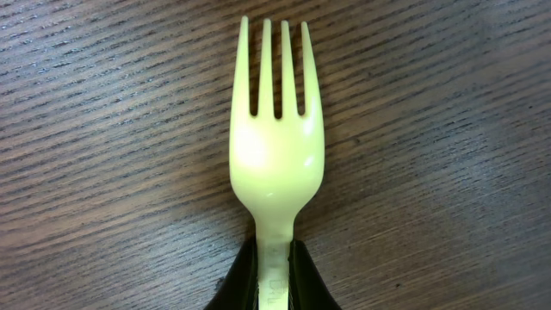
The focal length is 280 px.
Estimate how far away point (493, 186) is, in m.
0.099
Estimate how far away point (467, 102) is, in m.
0.087
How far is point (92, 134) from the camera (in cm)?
7.8
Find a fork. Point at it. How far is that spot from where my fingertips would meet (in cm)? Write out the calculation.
Where the fingertips would meet: pixel (273, 254), depth ≈ 9.5 cm
Fork: pixel (276, 145), depth ≈ 7.7 cm
Ahead = object depth - fingertip depth = 7.7 - 9.5 = -1.8 cm
Right of the fingertips ≈ 0.1 cm
Down from the fingertips ≈ -3.7 cm
Total distance = √(ahead² + right² + down²) = √((-1.8)² + 0.1² + (-3.7)²) = 4.1 cm
